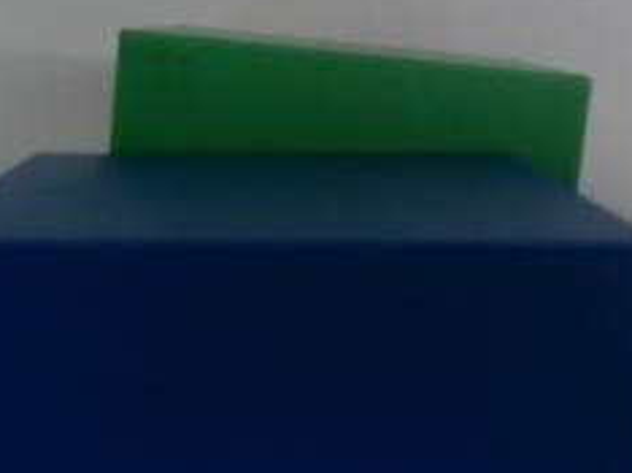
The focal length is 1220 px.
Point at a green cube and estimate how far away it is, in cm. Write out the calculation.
Position in the image: (220, 93)
Opposite edges: (117, 87), (583, 120)
Span in the image = √((583 - 117)² + (120 - 87)²) = 467 px
Physical span ≈ 5.6 cm
Depth = focal length · physical span / span in the image = 1220 · 5.6 / 467 = 14.6 cm
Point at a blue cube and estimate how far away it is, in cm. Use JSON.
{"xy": [279, 371], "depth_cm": 8.5}
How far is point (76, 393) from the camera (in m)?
0.09
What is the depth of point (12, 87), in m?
0.22
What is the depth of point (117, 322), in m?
0.08
